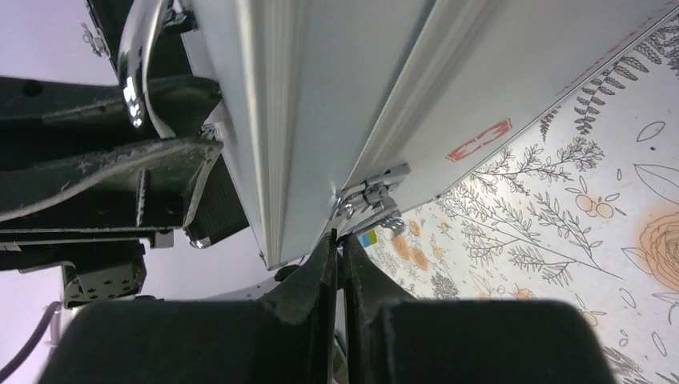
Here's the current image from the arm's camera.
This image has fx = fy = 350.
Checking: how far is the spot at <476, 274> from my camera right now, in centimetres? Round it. 30 cm
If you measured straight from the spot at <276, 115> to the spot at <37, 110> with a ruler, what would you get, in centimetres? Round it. 13 cm
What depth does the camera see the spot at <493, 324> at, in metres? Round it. 0.03 m
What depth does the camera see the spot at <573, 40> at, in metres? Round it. 0.11 m
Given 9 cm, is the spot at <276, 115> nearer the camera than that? yes
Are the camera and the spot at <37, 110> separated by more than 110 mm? yes
